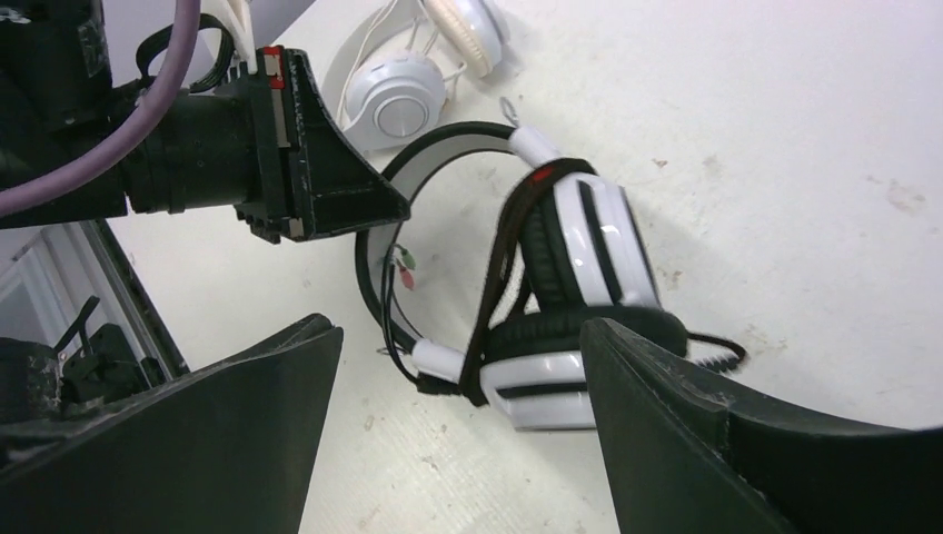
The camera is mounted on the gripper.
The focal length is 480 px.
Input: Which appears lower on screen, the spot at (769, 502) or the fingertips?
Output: The spot at (769, 502) is lower in the image.
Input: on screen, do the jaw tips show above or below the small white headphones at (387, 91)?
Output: In the shot, the jaw tips are below the small white headphones at (387, 91).
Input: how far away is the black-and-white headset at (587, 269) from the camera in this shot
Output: I'd estimate 0.210 meters.
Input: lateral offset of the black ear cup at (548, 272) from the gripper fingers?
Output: About 0.039 meters right.
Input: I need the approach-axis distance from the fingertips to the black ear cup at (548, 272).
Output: About 0.056 meters.
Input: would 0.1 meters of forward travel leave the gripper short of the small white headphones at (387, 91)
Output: Yes.
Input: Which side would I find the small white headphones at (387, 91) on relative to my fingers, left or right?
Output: Left, judging by the image.
